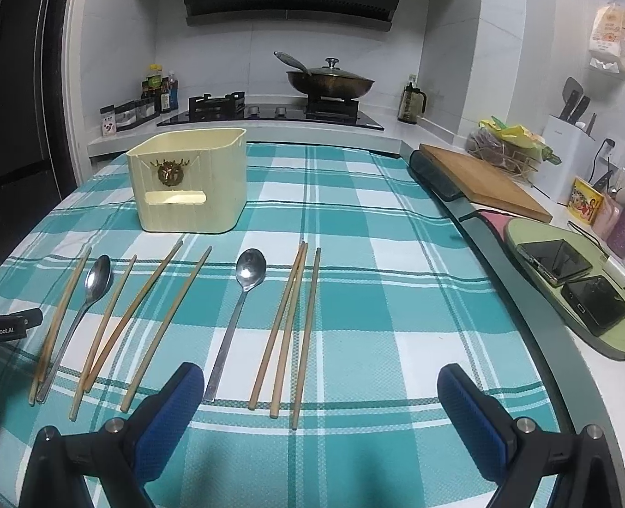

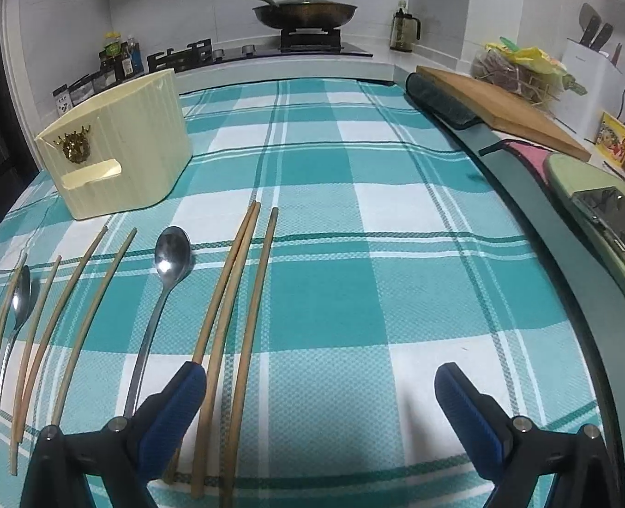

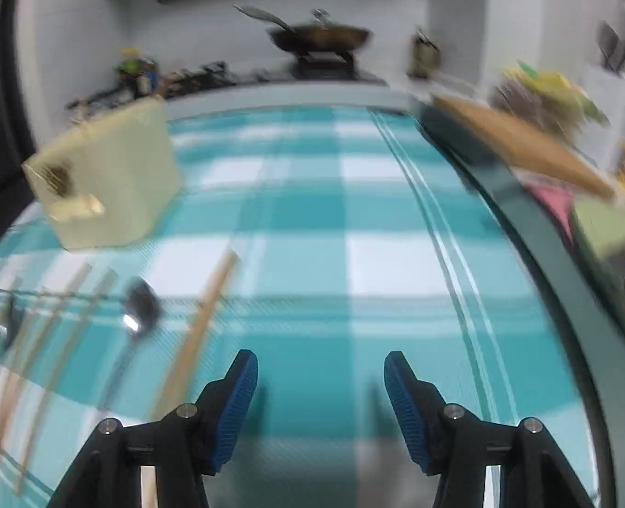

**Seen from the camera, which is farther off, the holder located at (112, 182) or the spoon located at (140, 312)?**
The holder

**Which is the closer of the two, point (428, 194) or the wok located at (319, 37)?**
Point (428, 194)

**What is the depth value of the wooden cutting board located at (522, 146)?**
24.9cm

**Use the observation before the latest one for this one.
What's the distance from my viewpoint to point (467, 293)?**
18.5cm

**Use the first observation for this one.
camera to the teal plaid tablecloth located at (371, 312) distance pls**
28.8cm

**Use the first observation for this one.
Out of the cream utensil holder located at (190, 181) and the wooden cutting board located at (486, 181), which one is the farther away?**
The wooden cutting board

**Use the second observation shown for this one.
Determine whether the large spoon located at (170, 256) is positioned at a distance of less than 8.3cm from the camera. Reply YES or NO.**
NO

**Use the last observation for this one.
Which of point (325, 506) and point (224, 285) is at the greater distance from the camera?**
Point (224, 285)

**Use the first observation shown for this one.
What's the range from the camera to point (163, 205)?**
35.3cm

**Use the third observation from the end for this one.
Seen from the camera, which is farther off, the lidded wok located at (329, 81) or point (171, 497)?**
The lidded wok located at (329, 81)

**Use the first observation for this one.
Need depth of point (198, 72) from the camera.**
106.4cm

